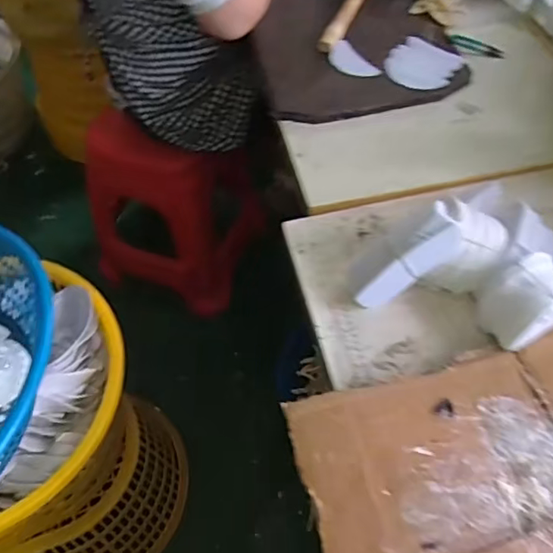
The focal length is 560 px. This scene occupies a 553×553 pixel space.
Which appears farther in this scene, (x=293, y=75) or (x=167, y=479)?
(x=167, y=479)

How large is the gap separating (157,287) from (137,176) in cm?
30.4

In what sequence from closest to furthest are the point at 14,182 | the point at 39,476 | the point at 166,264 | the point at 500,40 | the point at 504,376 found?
the point at 504,376
the point at 39,476
the point at 500,40
the point at 166,264
the point at 14,182

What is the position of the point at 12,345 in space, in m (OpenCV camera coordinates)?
(-0.382, 0.099, 0.811)

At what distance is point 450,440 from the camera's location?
1.963ft

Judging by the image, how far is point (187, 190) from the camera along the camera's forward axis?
1323 mm

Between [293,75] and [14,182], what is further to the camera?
[14,182]

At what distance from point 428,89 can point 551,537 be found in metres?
0.679

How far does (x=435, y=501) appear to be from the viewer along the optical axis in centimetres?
56.2

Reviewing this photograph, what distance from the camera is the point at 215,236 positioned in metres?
1.450

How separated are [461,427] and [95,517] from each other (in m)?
0.728

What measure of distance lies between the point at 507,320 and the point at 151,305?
39.64 inches

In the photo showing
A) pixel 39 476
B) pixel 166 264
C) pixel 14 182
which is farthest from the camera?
pixel 14 182

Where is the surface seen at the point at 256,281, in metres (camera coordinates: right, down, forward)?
(-0.052, 0.013, 1.452)

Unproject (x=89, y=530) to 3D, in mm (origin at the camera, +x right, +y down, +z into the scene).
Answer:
(-340, 461, 1018)

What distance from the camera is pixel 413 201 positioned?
0.793m

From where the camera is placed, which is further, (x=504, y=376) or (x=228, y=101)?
(x=228, y=101)

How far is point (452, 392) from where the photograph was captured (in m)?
0.625

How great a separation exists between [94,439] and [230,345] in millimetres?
639

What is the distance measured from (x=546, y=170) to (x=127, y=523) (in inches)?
38.27

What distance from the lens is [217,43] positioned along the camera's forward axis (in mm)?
1067

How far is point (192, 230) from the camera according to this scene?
54.41 inches

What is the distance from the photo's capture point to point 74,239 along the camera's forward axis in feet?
5.640
